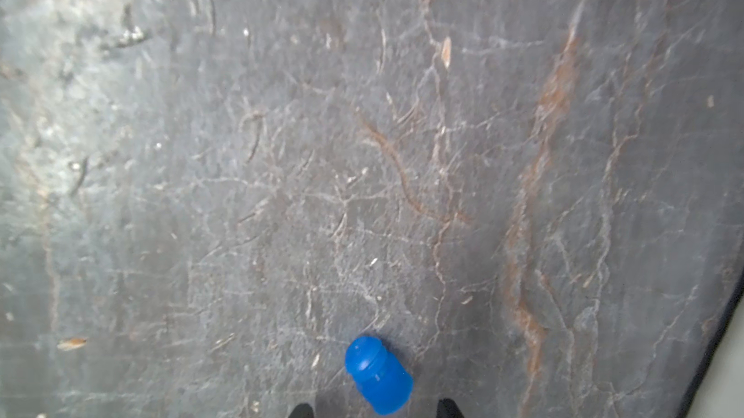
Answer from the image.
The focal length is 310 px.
The real-world width of the blue stopper at (384, 382) is close to 1.5 centimetres.
From where the picture was taken, the blue stopper at (384, 382) is about 9.7 centimetres away.
The true length of the blue stopper at (384, 382), not its pixel size, is 2.5 centimetres.
